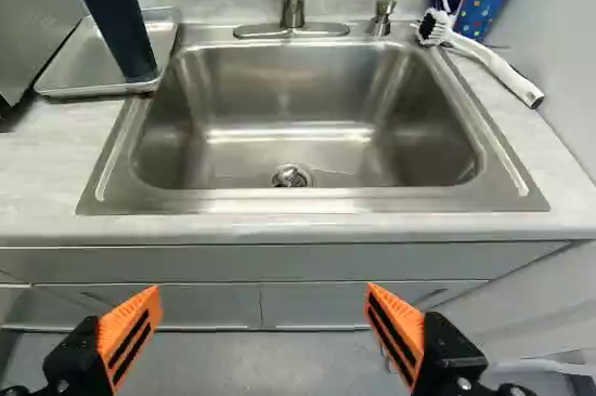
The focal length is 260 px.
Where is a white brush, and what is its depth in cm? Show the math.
Location: (435, 29)
Endpoints: (421, 21), (541, 91)
Apparent span = √((541 - 421)² + (91 - 21)²) = 139 px
True span ≈ 26.5 cm
Distance = focal length × true span / apparent span = 260 × 26.5 / 139 = 49.6 cm
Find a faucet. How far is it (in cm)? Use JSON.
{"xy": [292, 26], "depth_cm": 55.6}
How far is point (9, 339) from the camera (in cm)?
102.9
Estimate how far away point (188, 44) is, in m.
0.572
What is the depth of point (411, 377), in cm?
12.5
